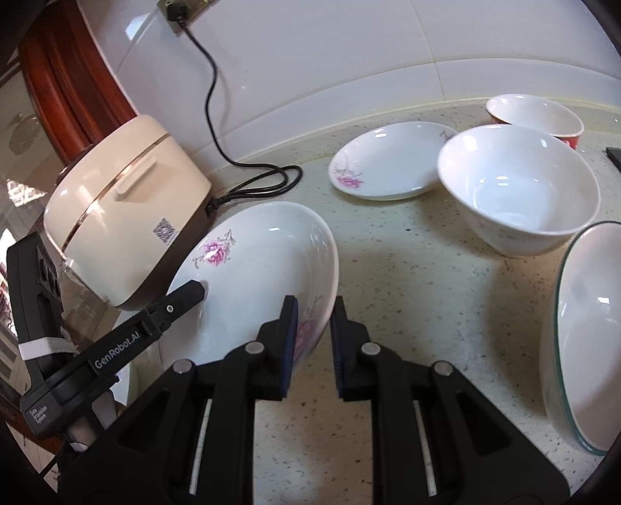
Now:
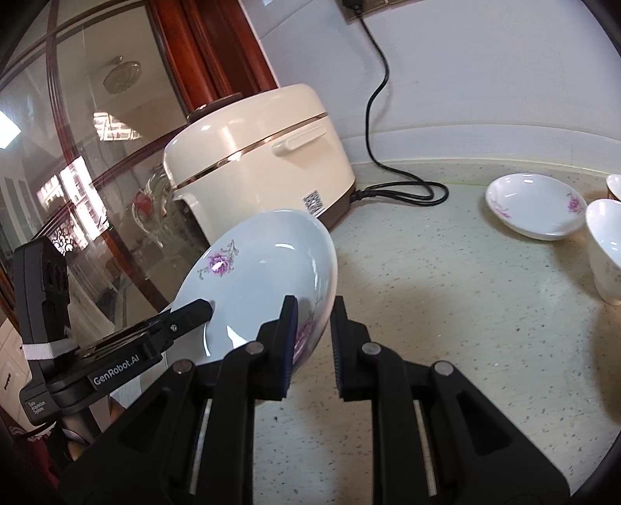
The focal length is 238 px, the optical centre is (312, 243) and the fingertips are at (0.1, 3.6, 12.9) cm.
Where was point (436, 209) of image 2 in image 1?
[287, 195]
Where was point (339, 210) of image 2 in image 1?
[198, 225]
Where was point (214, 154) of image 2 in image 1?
[75, 214]
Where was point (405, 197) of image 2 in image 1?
[258, 192]
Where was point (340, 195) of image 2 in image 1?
[192, 213]
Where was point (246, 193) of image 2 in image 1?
[106, 241]
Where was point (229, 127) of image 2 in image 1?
[83, 182]
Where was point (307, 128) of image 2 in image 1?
[140, 162]
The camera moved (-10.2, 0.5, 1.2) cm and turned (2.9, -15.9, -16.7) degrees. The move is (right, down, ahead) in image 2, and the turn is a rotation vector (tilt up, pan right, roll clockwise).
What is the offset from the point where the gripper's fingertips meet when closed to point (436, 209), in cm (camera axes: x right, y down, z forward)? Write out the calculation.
Same point in image 1: (287, 195)
Lens distortion: too large to triangulate
Estimated depth ≈ 29.3 cm
Right of the camera ≈ 16.9 cm
Down from the camera ≈ -4.7 cm
From the fingertips = (right, down, depth) − fingertips = (16.9, -4.7, 29.3) − (0.1, 3.6, 12.9) = (16.8, -8.3, 16.4) cm
Would closing now pinch that exact spot? no
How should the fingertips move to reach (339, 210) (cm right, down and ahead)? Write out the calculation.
Same point in image 1: (198, 225)
Lens distortion: too large to triangulate
Estimated depth ≈ 33.8 cm
Right of the camera = (x − centre x) × depth / focal length = (339 − 312) × 33.8 / 238 = 3.8 cm
Down from the camera = (y − centre y) × depth / focal length = (210 − 243) × 33.8 / 238 = -4.7 cm
From the fingertips = (right, down, depth) − fingertips = (3.8, -4.7, 33.8) − (0.1, 3.6, 12.9) = (3.7, -8.3, 20.9) cm
Would closing now pinch that exact spot? no
